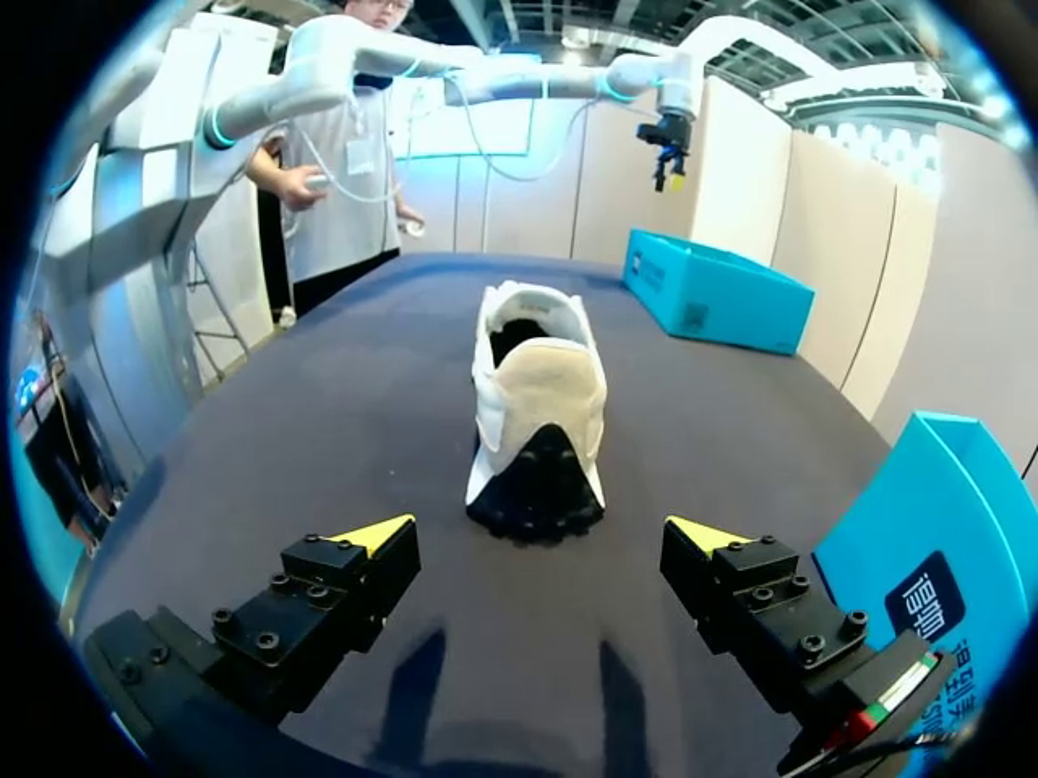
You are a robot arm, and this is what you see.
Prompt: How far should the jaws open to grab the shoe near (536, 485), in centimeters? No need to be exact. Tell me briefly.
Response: The real width of the shoe near (536, 485) is roughly 7 centimeters.

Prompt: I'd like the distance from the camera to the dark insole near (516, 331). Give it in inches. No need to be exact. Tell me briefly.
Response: The depth of the dark insole near (516, 331) is 10 inches.

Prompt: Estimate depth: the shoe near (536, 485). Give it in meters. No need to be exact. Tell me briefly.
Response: Measured from the camera, the shoe near (536, 485) is 0.18 meters away.

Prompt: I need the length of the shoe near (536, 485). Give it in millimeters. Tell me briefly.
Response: At full length, the shoe near (536, 485) measures close to 170 millimeters.

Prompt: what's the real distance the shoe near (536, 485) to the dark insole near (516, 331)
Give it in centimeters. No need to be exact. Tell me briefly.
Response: Between the shoe near (536, 485) and the dark insole near (516, 331), the distance is 12 centimeters.

